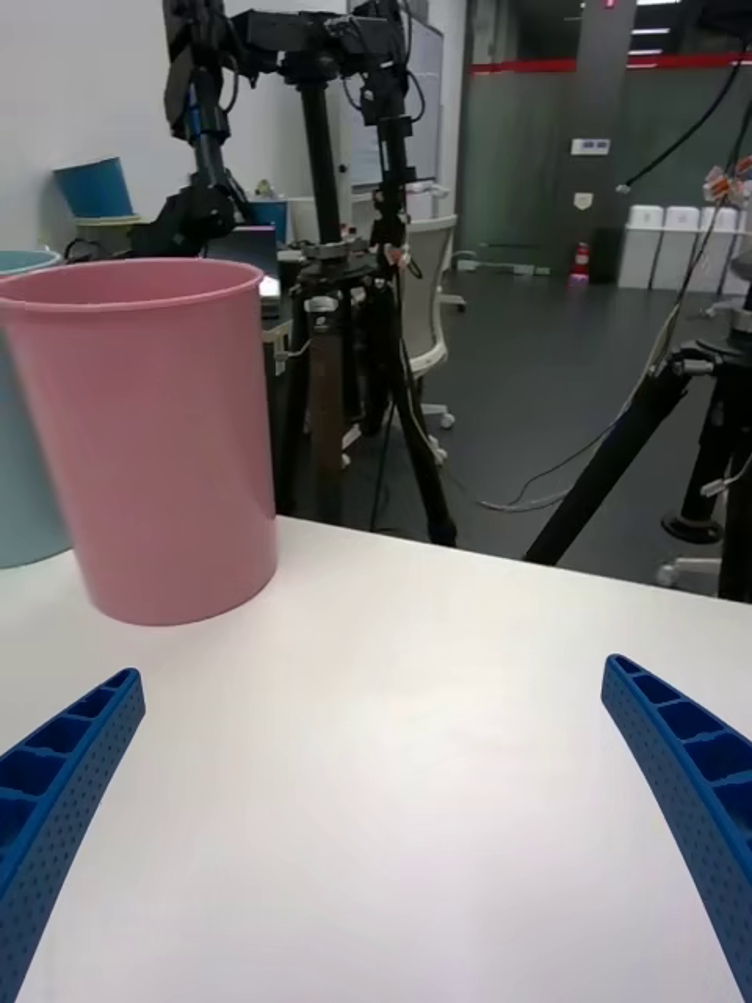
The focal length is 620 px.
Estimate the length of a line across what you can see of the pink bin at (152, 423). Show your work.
Actual span ≈ 26.4 cm
Opposite edges: (128, 260), (149, 623)
Span in pixels = √((149 - 128)² + (623 - 260)²) = 364 px
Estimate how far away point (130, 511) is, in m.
0.38
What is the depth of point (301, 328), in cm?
93.0
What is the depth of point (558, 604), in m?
0.45
